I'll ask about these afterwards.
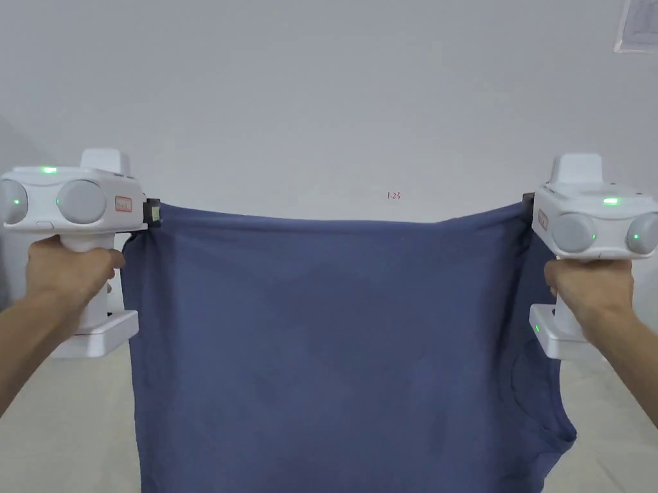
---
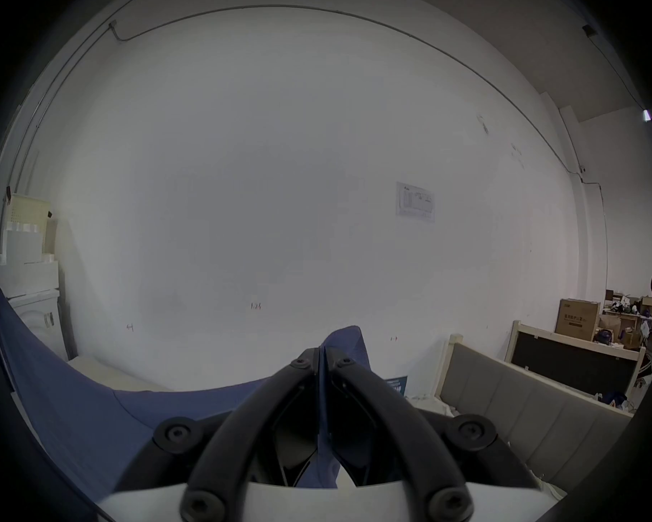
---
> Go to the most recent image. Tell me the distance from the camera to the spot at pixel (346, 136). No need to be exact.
82 cm
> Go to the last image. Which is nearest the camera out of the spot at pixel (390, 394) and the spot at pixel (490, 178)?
The spot at pixel (390, 394)
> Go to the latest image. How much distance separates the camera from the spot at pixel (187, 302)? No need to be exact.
69 cm
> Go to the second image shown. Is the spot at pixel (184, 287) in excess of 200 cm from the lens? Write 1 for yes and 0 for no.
0
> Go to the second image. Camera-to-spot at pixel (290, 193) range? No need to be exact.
78 cm
